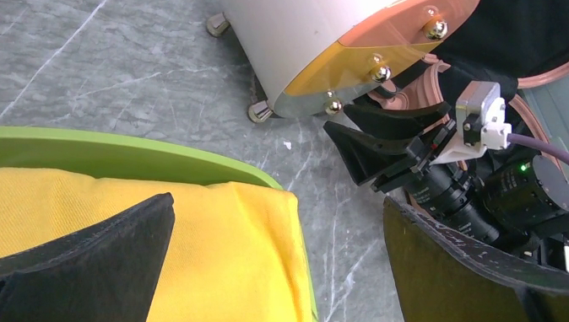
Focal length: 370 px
- the surface at column 183, row 94 depth (from camera): 405 millimeters
- nearer the camera, the surface at column 479, row 179 or the surface at column 115, row 231: the surface at column 115, row 231
- the surface at column 163, row 48 range from camera: 413 millimeters
